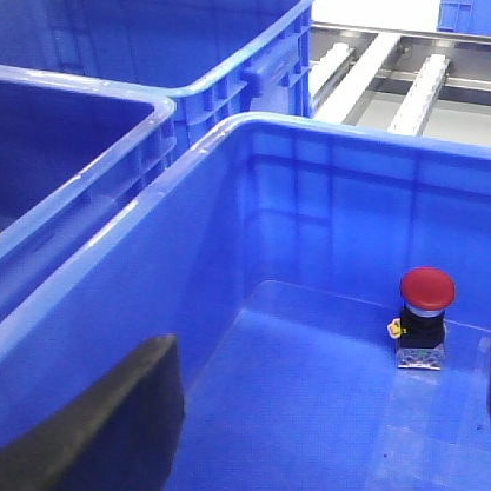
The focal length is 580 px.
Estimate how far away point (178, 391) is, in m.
0.12
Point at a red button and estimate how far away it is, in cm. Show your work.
Location: (428, 290)
Opposite edges: (400, 288), (453, 288)
Span in pixels = 453 − 400 = 53 px
True span ≈ 3.6 cm
Depth = focal length × true span / span in pixels = 580 × 3.6 / 53 = 39.4 cm
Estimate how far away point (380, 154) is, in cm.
39.6
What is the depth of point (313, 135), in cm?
40.6
